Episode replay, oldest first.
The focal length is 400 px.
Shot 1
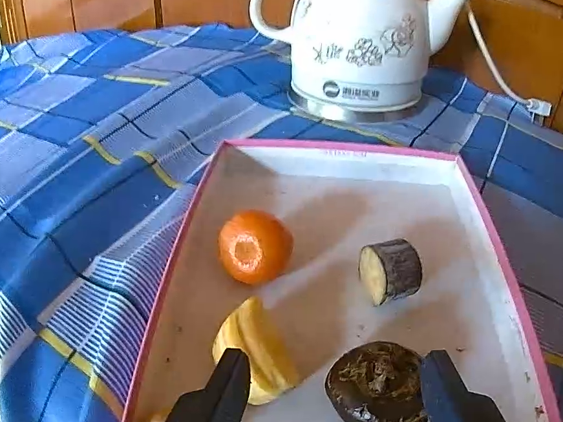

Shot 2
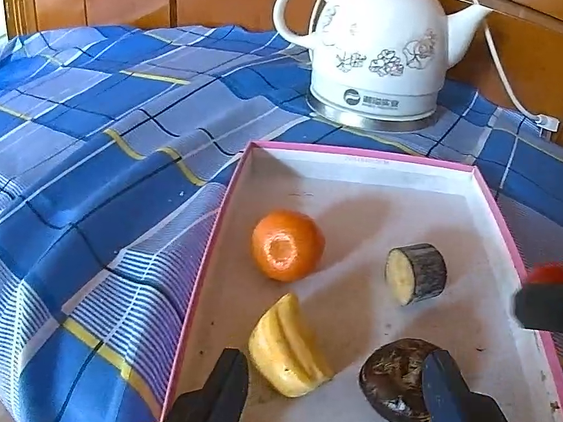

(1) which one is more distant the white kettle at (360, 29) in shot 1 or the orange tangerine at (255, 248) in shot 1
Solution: the white kettle
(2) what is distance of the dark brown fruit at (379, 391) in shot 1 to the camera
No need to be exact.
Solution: 6 inches
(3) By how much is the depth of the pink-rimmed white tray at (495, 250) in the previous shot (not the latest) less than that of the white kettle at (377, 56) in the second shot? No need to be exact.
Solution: 5 inches
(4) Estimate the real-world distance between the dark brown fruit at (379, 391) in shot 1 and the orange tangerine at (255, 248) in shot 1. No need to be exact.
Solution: 4 inches
